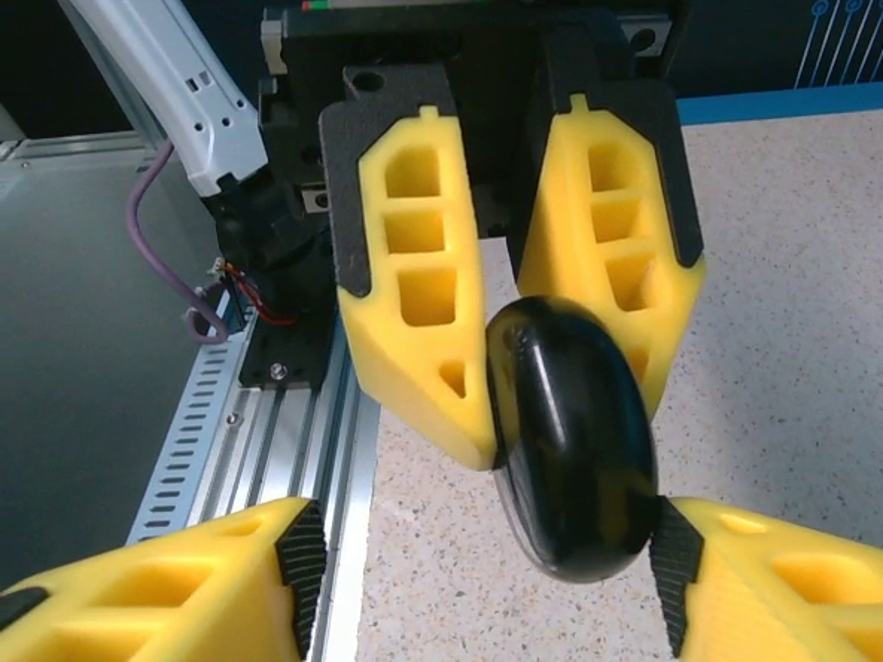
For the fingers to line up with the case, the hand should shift 1.2 cm to the right.
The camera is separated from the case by 8.3 cm.
